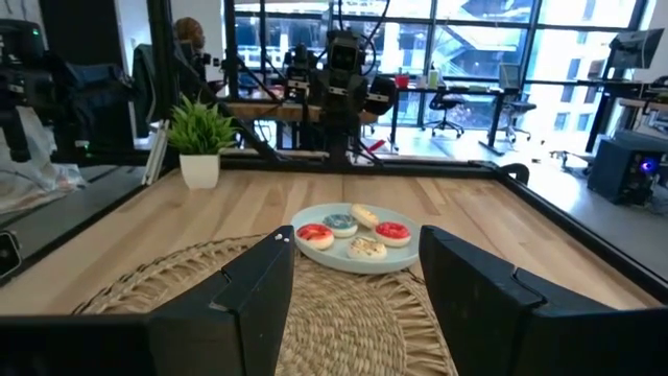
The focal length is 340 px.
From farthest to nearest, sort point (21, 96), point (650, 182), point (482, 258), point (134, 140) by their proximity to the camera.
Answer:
point (650, 182) > point (134, 140) > point (21, 96) > point (482, 258)

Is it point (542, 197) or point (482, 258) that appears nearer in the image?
point (482, 258)

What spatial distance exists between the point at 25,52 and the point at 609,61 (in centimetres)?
467.3

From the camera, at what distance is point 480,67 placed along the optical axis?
13.618ft

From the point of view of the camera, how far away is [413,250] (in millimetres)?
444

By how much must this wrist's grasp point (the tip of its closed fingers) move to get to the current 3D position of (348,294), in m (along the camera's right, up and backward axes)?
(0.008, -0.098, -0.257)

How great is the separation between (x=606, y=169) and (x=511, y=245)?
3224 mm

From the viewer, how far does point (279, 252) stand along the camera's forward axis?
8.5 cm

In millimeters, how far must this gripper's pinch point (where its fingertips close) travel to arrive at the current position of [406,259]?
304

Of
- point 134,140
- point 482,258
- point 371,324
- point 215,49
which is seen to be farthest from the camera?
point 215,49

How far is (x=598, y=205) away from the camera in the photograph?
2751 mm

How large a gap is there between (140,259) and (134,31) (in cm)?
326.1

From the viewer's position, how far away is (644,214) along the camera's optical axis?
2595mm

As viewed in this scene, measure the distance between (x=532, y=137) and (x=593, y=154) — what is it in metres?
0.758

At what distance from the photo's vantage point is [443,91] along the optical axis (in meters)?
3.959

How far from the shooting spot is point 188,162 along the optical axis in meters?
0.617

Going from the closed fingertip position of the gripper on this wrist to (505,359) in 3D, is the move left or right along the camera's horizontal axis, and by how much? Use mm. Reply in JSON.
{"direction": "right", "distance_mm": 23}

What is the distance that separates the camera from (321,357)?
11.24 inches

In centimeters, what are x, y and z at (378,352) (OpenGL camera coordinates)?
(4.1, -14.4, -29.3)

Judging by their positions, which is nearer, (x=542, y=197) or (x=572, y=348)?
(x=572, y=348)

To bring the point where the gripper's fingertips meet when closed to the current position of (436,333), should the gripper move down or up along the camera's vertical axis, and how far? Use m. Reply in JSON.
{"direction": "down", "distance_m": 0.120}

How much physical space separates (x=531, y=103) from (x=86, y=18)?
4652mm

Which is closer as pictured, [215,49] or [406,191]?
[406,191]

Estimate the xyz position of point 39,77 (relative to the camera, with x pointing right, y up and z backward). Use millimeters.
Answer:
(-548, 202, -634)

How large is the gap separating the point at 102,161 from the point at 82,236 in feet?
1.203

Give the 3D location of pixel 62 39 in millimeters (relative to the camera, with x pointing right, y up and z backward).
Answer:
(-2096, 1141, -2631)

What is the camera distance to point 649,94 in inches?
122.55
